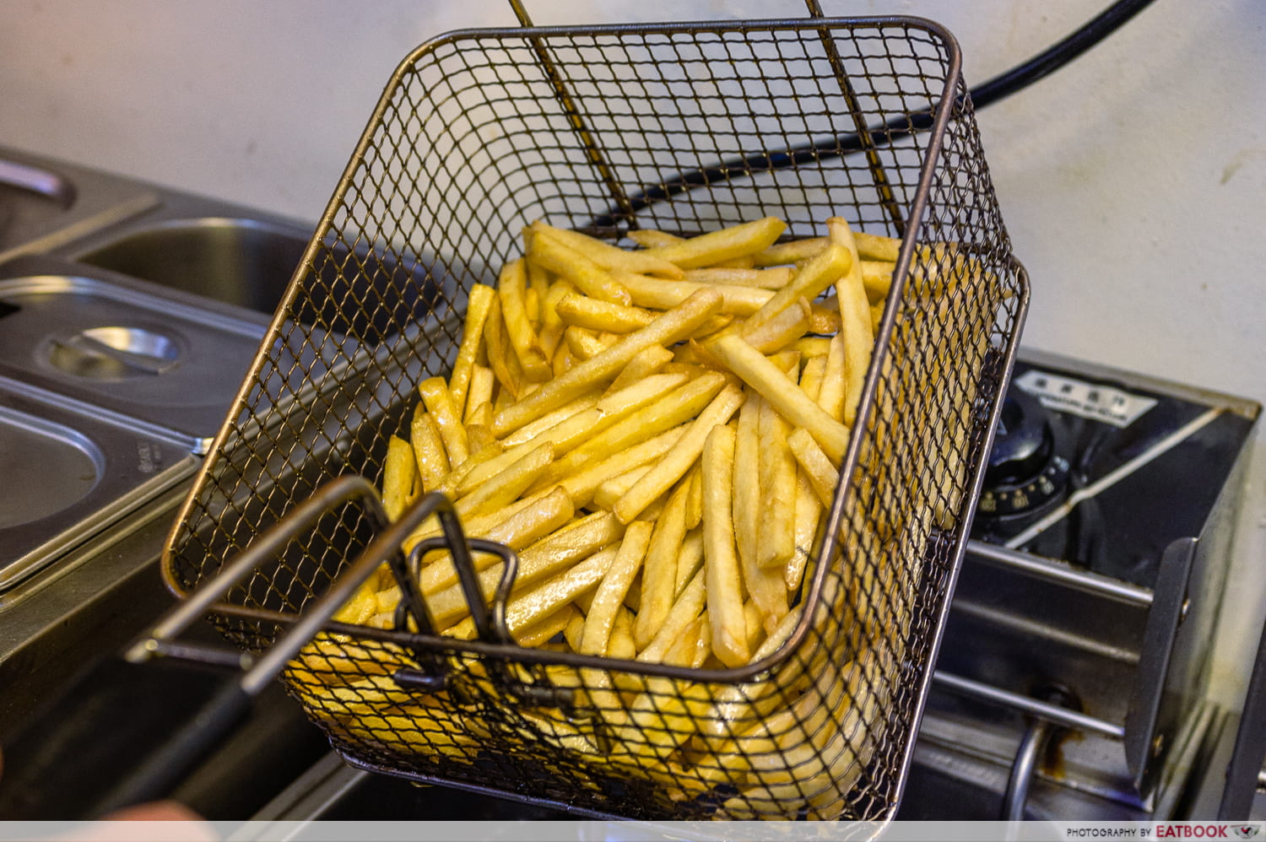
A ruler laid along the golden fry near (723, 550) would read about 6.9cm.
Edge to edge, the golden fry near (723, 550) spans 0.8cm.
The width of the pile of french fries is 16.4cm.
The distance from the camera to the pile of french fries is 49.3cm.
